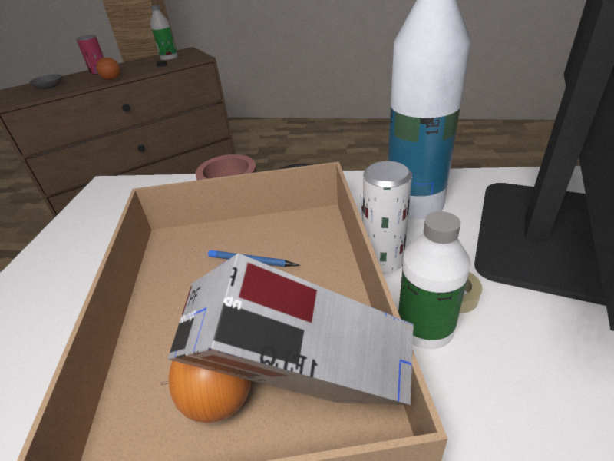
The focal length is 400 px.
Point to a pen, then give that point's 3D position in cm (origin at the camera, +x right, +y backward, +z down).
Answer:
[262, 259], at (-5.9, -52.4, 3.8)

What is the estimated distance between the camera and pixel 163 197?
58.0 centimetres

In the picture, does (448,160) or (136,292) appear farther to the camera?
(448,160)

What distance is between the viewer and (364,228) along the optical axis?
0.457 meters

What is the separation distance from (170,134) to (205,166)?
986 millimetres

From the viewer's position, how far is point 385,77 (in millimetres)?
2684

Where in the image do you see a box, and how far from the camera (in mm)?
[293, 336], 264 mm

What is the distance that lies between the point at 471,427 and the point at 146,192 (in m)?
0.491

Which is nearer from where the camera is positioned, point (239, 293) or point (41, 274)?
point (239, 293)

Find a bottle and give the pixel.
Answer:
(434, 281)

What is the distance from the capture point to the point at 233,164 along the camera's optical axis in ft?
2.265

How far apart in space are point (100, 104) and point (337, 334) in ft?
4.574

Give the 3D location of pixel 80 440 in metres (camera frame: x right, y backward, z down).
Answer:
(-0.200, -0.353, 0.186)

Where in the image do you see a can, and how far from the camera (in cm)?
[387,211], 44.0 cm

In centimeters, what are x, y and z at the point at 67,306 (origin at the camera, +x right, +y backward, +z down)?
(-30.1, -50.2, 9.5)

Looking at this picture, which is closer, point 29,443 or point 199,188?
point 29,443

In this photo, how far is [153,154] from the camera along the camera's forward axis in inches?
60.76

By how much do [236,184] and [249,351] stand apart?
1.220 feet

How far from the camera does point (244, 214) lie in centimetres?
61.5

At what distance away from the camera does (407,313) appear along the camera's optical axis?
39.8 centimetres

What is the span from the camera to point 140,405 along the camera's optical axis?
385 millimetres
